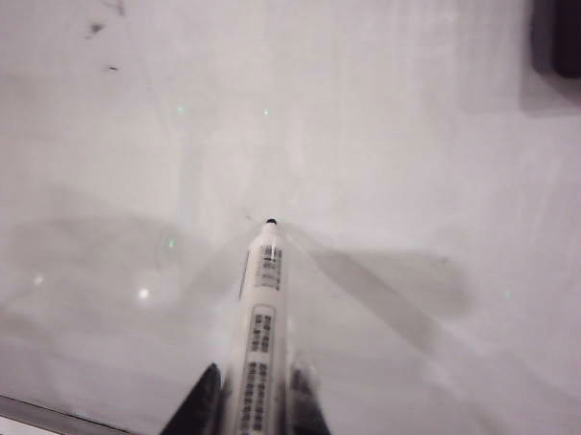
Compare the depth of the spot at pixel (57, 406) and the spot at pixel (313, 267). Which is farther? Reply in plain English.
=> The spot at pixel (57, 406), by depth.
Compare the depth of the marker at (257, 338) and the spot at pixel (480, 21). Which is farther? Reply in plain English.
=> The spot at pixel (480, 21), by depth.
Compare the depth of the spot at pixel (189, 272) and the spot at pixel (378, 187). Which is farther? Reply in plain English.
=> The spot at pixel (189, 272), by depth.
Compare the depth of the spot at pixel (478, 135) and the spot at pixel (53, 421). Which is farther? Reply in plain English.
=> The spot at pixel (53, 421), by depth.
